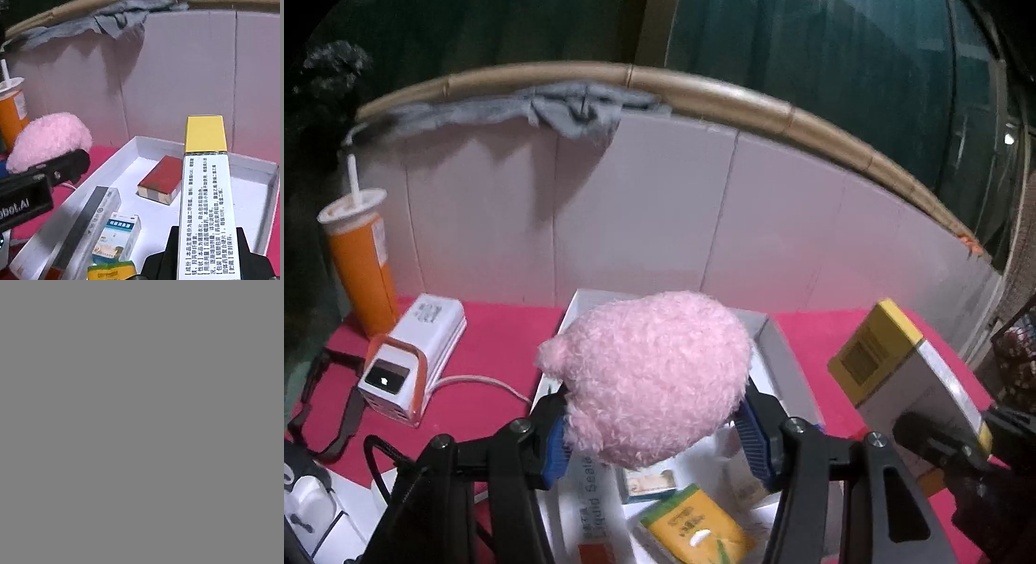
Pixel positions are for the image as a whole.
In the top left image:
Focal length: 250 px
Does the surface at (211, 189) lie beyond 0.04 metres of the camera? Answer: yes
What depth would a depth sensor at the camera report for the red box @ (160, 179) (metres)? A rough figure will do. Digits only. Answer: 0.36
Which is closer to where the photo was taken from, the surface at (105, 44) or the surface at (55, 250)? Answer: surface at (55, 250)
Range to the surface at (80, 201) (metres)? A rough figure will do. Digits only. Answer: 0.35
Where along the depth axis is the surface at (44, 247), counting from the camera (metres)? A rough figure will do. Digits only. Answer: 0.29
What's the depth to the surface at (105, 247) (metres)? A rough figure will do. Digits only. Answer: 0.27
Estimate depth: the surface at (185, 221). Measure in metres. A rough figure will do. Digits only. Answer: 0.09
